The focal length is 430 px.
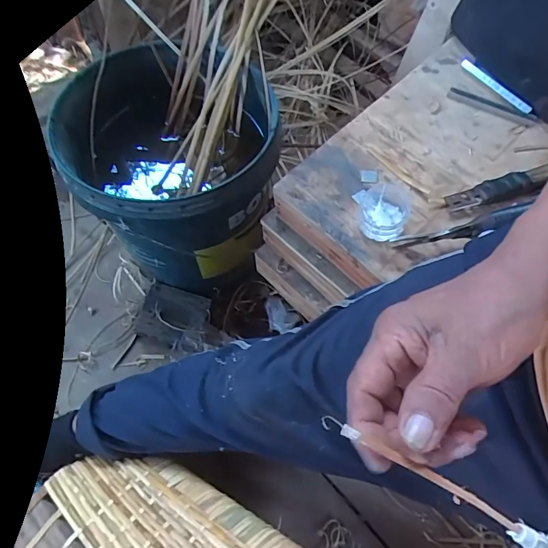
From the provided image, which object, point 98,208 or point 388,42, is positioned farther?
point 388,42

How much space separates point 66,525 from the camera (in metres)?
0.520

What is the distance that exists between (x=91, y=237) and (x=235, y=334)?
0.360 m

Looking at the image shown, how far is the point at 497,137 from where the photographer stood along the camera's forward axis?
1.794ft

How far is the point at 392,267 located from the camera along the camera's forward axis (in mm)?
476

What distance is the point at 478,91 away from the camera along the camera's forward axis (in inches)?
22.62

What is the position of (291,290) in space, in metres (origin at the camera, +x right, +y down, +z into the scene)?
(0.025, 0.023, 0.620)

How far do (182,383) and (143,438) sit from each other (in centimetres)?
9.8

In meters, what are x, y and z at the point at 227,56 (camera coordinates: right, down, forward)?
(-0.065, -0.305, 0.605)

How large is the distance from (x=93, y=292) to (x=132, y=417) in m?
0.359

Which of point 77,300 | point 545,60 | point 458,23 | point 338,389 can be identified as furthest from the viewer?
point 77,300

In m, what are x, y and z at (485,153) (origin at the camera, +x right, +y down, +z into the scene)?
(0.263, -0.150, 0.538)

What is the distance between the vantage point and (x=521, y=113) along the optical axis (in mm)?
553

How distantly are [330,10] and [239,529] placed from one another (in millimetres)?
1100

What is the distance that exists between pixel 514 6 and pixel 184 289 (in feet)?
1.992

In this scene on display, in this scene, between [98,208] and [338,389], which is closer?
[338,389]

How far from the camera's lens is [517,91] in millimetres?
543

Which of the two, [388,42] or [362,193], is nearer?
[362,193]

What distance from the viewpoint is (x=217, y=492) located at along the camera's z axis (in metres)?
0.518

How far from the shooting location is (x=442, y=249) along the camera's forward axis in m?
0.486

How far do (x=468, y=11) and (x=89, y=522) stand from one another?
807mm

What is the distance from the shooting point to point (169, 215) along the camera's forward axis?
52.9 cm

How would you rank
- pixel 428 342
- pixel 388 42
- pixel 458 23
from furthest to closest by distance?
pixel 388 42
pixel 458 23
pixel 428 342
